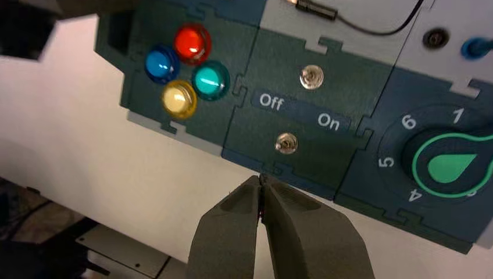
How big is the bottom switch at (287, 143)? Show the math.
Physical size: about 1.7 cm
Edges: (276, 140), (297, 147)
Size in the image = sqrt((297 - 276)^2 + (147 - 140)^2) = 22 px
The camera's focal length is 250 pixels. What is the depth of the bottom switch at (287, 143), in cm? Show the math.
Depth = focal length * physical size / size in the image = 250 * 1.7 / 22 = 19.3 cm
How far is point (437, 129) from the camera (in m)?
0.163
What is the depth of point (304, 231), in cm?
7.5
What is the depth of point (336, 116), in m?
0.184
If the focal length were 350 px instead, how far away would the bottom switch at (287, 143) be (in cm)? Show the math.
Depth = focal length * physical size / size in the image = 350 * 1.7 / 22 = 27.0 cm
